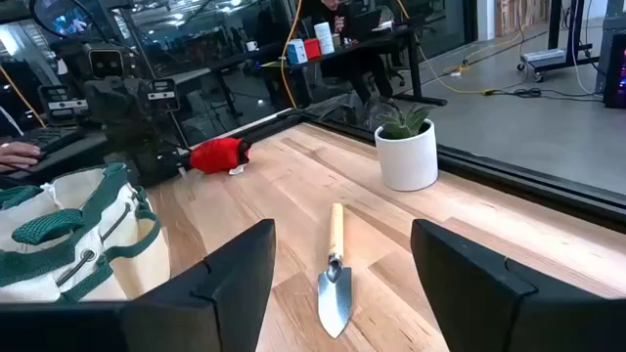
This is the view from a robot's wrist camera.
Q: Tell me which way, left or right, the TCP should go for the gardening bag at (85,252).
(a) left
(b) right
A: a
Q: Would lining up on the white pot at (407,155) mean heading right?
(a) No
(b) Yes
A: b
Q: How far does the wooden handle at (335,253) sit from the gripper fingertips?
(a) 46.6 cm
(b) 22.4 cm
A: b
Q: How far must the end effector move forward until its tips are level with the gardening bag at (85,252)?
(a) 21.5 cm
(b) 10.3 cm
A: b
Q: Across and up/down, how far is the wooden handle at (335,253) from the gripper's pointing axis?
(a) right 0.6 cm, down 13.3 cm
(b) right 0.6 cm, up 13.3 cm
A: a
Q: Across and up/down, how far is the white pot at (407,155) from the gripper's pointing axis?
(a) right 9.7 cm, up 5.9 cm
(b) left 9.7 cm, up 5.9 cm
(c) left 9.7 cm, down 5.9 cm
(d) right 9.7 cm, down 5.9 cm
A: d
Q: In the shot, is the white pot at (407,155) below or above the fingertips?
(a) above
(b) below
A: a
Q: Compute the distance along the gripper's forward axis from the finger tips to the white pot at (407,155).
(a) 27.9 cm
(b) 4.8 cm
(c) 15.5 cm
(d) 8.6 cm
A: a
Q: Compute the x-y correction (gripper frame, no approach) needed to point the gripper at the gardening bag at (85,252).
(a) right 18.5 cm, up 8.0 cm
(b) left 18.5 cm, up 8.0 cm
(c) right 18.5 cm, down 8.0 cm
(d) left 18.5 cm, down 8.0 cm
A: d
